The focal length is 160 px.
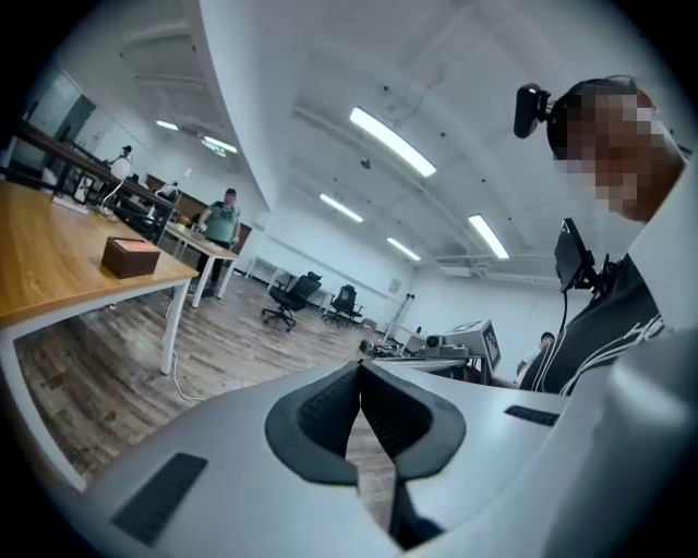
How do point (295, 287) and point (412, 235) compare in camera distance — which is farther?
point (412, 235)

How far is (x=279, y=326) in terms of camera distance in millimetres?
2679

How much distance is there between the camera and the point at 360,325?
6216 mm

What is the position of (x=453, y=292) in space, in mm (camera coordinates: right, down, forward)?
(3112, 362, 4751)

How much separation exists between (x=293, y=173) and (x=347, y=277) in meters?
3.66

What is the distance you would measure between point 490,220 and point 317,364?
13.927 feet

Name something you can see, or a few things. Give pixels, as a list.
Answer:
- holder (133, 258)

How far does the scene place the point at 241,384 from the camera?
1.09m

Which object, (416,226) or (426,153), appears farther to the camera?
(416,226)

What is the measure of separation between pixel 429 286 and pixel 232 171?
7749mm

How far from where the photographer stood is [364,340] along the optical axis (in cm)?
365.0

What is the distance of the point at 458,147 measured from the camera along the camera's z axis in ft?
6.15

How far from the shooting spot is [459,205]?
2.96 metres

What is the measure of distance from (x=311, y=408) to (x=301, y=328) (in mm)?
3348

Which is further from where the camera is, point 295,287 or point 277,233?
point 277,233

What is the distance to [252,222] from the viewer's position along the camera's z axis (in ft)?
14.76

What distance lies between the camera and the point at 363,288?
5.99m

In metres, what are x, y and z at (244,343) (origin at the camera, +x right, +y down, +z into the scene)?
(-1.278, 0.736, 1.665)
